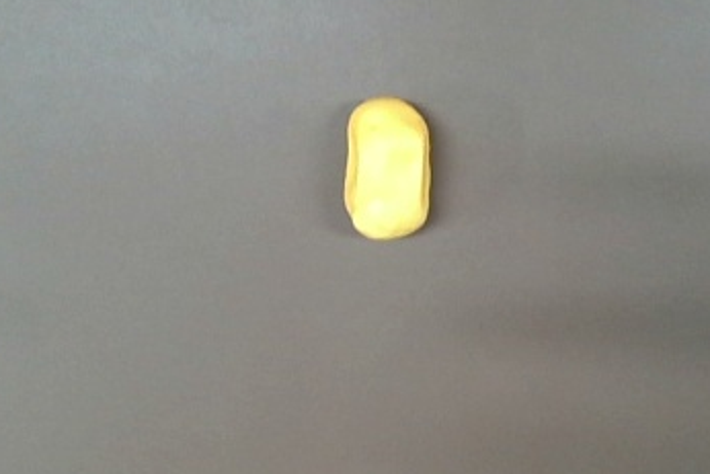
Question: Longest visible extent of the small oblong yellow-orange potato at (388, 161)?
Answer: 3.5 inches

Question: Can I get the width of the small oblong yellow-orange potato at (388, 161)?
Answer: 2.1 inches

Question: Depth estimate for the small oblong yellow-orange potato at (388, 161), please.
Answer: 19.8 inches

